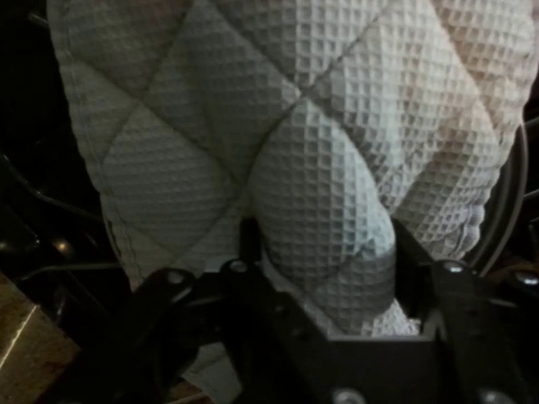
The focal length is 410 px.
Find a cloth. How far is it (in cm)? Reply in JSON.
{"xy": [315, 115], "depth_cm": 12.5}
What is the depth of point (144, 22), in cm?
13.2
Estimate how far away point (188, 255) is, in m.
0.170
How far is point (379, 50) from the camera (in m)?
0.124
